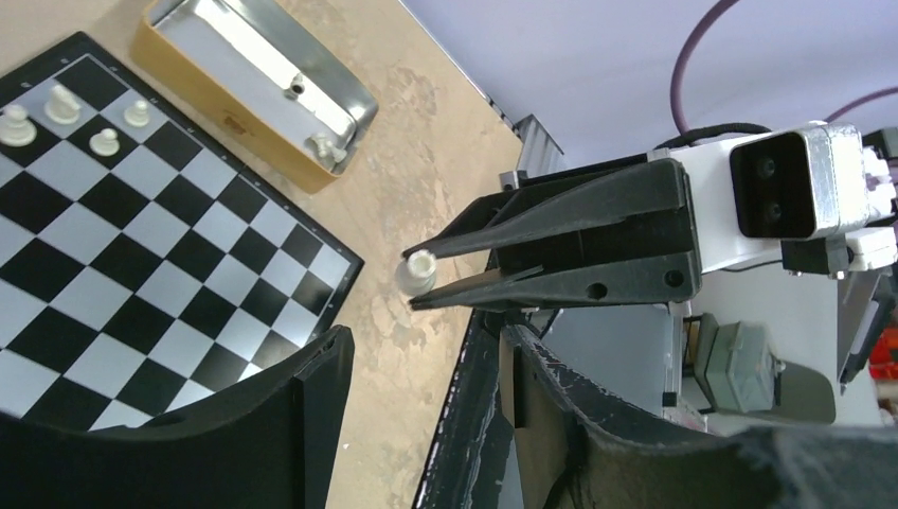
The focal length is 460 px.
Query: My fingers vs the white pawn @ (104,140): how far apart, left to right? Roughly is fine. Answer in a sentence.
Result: Taken left-right from the claw, the white pawn @ (104,140) is located 24cm left.
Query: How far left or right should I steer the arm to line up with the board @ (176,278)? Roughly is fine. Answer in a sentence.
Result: The lateral move that lines the hand up with the board @ (176,278) is 20cm left.
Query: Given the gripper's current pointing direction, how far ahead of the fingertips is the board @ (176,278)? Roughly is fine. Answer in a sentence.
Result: Projected onto the approach axis, the distance from the fingertips to the board @ (176,278) comes to 14cm.
